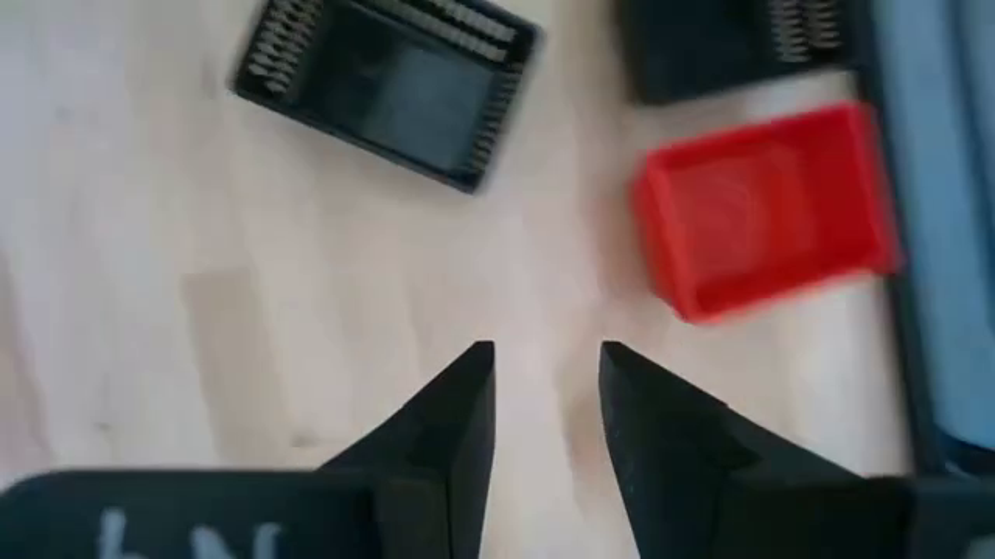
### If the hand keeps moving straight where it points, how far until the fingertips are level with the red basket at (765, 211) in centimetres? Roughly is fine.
~28 cm

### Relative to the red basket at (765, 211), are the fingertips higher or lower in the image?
lower

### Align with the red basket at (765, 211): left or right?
right

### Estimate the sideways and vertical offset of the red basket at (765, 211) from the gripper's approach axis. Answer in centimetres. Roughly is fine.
right 19 cm, down 3 cm

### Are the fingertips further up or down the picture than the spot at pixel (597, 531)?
up

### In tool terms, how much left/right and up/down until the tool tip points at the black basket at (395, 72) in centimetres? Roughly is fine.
left 8 cm, up 7 cm

